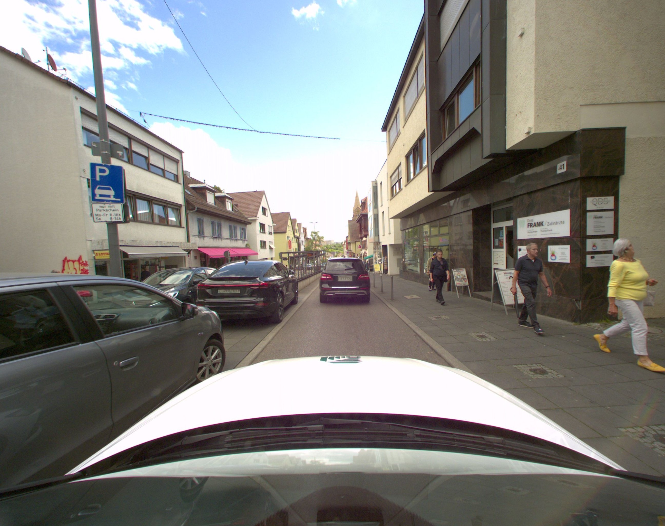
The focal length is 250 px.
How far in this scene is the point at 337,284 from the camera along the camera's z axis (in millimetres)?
8775

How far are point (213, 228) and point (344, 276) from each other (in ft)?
66.9

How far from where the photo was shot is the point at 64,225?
1226cm

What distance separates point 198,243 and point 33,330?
22983 mm

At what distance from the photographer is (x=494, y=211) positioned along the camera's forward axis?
8.56 meters

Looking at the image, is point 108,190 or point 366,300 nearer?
point 108,190

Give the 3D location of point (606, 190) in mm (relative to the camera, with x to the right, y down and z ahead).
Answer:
(5220, -1355, 4813)

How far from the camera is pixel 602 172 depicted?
15.4 feet

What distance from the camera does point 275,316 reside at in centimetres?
604

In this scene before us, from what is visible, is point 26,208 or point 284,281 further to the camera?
point 26,208

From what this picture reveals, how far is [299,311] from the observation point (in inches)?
310

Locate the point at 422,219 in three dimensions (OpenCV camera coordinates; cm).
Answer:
(459, -219, 1333)

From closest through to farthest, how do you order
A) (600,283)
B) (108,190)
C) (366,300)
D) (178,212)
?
(600,283)
(108,190)
(366,300)
(178,212)

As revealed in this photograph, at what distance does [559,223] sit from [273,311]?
657cm

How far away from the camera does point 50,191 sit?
1218 centimetres

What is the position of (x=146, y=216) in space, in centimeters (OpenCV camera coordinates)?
(-1268, -293, 1657)

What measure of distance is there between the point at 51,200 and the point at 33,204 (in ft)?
2.98

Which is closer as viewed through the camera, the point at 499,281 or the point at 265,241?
the point at 499,281

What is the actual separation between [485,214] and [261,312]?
796cm

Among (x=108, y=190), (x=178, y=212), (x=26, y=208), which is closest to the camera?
(x=108, y=190)

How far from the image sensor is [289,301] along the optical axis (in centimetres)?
793

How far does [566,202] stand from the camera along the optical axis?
5.03 meters

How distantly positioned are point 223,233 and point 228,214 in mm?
2020
